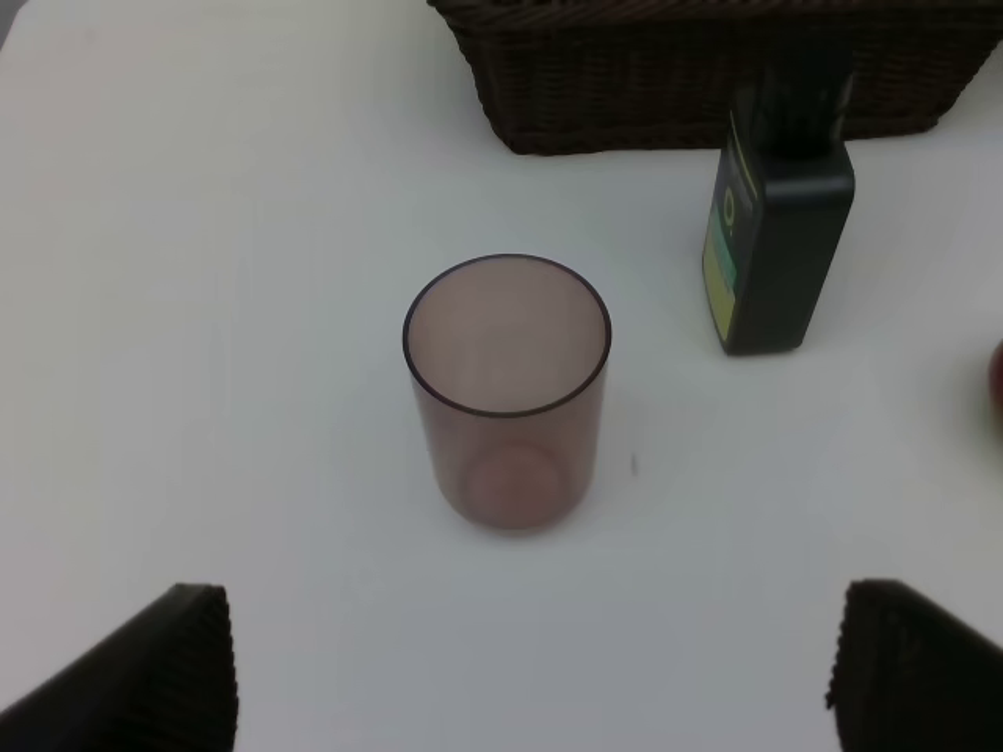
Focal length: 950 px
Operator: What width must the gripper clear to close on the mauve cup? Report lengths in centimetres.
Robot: 6.5 cm
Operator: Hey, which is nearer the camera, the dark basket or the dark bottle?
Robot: the dark bottle
